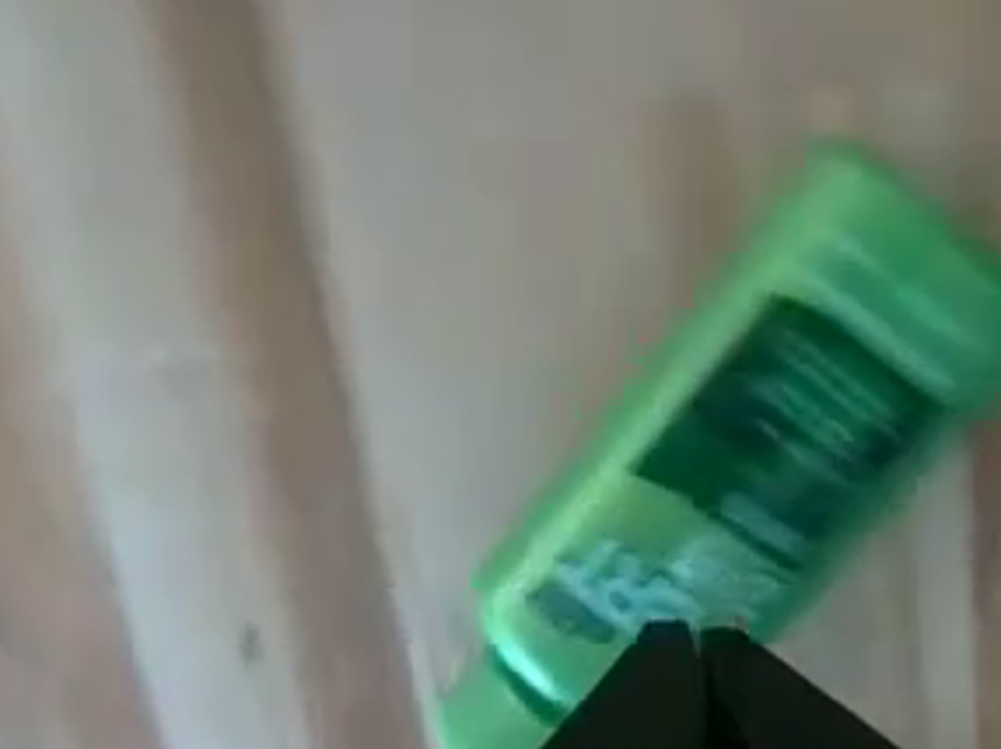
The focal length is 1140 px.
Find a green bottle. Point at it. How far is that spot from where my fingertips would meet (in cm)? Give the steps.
Where the fingertips would meet: at (693, 698), depth ≈ 11.0 cm
Green bottle: at (729, 488), depth ≈ 14.1 cm
Ahead = object depth − fingertip depth = 14.1 − 11.0 = 3.1 cm
Right of the fingertips ≈ 0.8 cm
Down from the fingertips ≈ -2.1 cm
Total distance = √(ahead² + right² + down²) = √(3.1² + 0.8² + (-2.1)²) = 3.8 cm
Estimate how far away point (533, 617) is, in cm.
15.1
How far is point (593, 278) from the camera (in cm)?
15.9
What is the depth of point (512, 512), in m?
0.171
